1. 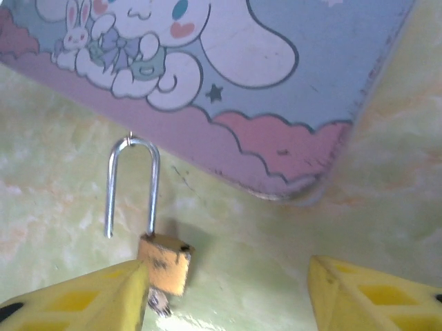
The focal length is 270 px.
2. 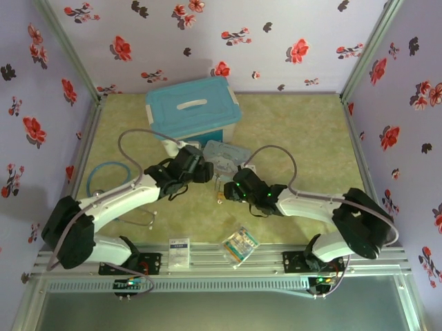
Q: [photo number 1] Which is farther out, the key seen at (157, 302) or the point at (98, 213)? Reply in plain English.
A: That would be the point at (98, 213).
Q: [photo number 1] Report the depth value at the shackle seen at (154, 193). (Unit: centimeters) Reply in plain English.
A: Estimated at 16.3 cm.
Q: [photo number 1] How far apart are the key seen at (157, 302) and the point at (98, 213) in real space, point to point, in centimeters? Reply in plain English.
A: Estimated: 7.2 cm.
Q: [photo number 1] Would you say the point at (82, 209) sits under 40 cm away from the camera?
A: Yes
